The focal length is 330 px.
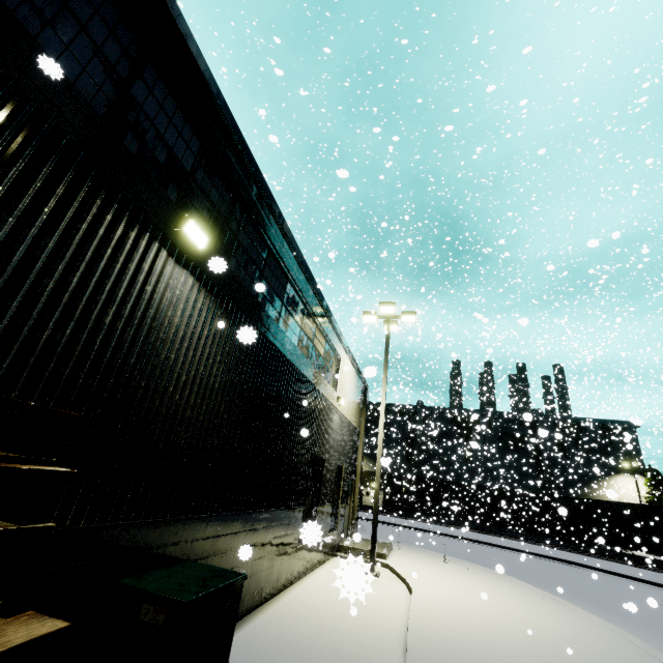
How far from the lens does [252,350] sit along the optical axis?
672 centimetres

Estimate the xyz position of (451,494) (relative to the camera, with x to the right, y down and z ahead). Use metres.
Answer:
(17.39, 23.72, 48.19)

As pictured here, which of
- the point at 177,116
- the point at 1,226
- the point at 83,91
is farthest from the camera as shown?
the point at 177,116

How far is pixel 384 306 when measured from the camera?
14266 mm

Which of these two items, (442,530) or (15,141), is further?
(442,530)

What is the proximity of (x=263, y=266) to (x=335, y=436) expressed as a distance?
26.6ft

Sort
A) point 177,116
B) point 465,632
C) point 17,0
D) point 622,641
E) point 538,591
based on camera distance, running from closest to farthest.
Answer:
point 17,0 < point 177,116 < point 465,632 < point 622,641 < point 538,591

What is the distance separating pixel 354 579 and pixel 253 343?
575 cm

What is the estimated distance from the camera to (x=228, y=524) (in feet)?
19.7

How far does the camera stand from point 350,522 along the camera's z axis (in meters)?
16.1

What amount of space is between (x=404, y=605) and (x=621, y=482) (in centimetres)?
5259

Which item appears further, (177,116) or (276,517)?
(276,517)

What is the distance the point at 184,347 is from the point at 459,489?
53.2 m

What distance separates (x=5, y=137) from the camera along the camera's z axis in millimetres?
2754

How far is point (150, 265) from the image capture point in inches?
166

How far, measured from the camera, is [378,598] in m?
8.97

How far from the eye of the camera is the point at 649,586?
1752 cm

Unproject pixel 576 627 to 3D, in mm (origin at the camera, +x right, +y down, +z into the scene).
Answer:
(6115, 7381, 8273)

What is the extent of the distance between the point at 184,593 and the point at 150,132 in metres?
5.46

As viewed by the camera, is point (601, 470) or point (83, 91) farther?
point (601, 470)

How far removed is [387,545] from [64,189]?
17.3 m

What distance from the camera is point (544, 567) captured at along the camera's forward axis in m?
18.9

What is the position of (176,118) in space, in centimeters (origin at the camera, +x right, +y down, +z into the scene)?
(-225, -309, 481)
